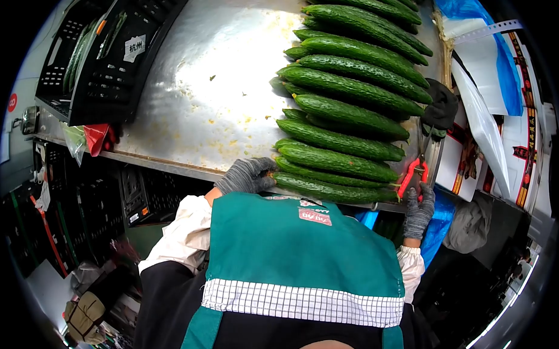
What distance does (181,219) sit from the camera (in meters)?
0.28

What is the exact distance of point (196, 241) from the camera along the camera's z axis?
0.914 ft

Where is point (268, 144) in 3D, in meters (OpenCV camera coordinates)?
(-0.025, -0.064, 0.398)

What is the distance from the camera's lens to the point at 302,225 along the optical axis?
8.12 inches

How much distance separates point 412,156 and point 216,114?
508 mm

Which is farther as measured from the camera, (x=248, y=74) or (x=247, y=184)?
(x=248, y=74)

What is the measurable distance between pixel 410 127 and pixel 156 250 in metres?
0.64

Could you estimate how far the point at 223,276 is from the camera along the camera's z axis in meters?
0.16

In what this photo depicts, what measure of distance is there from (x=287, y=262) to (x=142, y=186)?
697 millimetres

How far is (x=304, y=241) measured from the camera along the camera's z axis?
7.57 inches

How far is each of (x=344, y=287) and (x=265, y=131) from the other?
1.079 feet

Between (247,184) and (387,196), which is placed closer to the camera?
(247,184)

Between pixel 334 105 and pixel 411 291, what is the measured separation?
43.0 centimetres

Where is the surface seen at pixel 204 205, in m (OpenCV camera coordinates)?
(-0.129, 0.052, 0.299)

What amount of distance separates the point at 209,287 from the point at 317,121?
31.3 centimetres

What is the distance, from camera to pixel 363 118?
0.961ft

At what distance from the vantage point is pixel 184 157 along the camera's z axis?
15.91 inches

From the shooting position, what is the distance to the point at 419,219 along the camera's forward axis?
316 mm

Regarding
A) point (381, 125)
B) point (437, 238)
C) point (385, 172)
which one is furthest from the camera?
point (437, 238)

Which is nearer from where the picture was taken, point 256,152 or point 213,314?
point 213,314

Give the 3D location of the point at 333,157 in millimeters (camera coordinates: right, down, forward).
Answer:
(101, -32, 333)

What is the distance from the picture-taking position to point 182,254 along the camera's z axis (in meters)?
0.27

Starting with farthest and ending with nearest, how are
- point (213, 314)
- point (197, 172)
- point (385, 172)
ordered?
point (197, 172) > point (385, 172) > point (213, 314)
